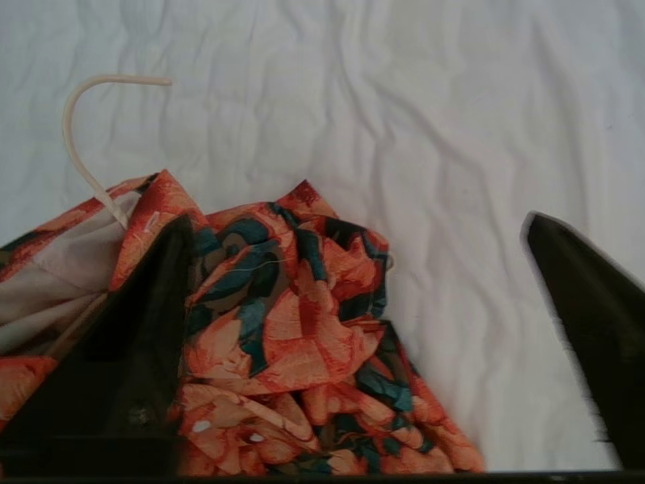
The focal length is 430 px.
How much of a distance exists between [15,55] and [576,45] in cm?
61.9

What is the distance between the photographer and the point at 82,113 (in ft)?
1.692

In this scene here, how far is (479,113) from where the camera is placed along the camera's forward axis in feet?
1.224

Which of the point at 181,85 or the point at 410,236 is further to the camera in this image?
the point at 181,85

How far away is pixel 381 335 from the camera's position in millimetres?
391

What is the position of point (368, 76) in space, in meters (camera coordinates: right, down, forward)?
(0.044, -0.156, 0.407)

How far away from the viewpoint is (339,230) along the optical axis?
38.2 cm

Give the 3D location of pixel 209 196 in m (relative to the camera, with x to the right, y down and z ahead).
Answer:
(-0.120, -0.048, 0.464)

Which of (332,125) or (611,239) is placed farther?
(332,125)

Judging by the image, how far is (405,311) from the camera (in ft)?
1.315

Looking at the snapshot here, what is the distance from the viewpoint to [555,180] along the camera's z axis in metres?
0.349

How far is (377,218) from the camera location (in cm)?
40.3

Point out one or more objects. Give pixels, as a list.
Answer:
- crumpled shirt (298,315)
- hanger (68,134)

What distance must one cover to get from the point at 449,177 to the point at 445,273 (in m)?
0.085

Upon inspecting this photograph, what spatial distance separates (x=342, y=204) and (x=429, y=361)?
0.550 feet

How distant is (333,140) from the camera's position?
0.420 m

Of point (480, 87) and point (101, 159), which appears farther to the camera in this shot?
point (101, 159)

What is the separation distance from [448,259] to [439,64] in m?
0.174
